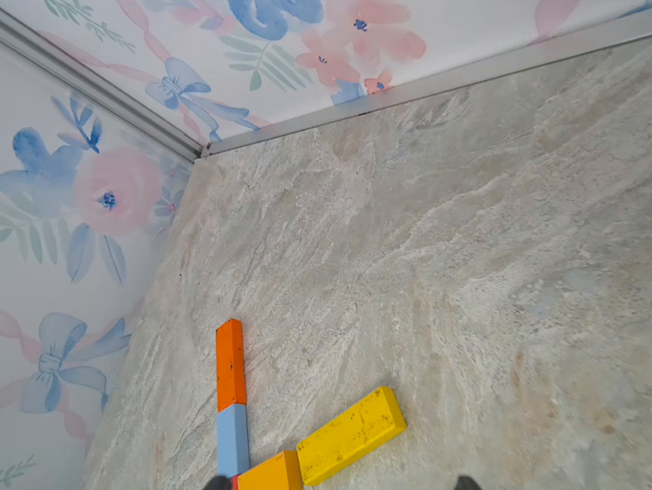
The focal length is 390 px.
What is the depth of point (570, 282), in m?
0.235
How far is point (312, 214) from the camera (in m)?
0.418
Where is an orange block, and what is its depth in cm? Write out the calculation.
Position in the image: (228, 335)
Edge pixels: (229, 319), (232, 404)
Apparent span = √((232 - 229)² + (404 - 319)²) = 85 px
Actual span ≈ 8.5 cm
Distance from the camera = focal length · actual span / apparent span = 390 · 8.5 / 85 = 39.0 cm
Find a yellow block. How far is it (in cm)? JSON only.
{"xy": [371, 422], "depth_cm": 27.4}
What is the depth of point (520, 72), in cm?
30.6
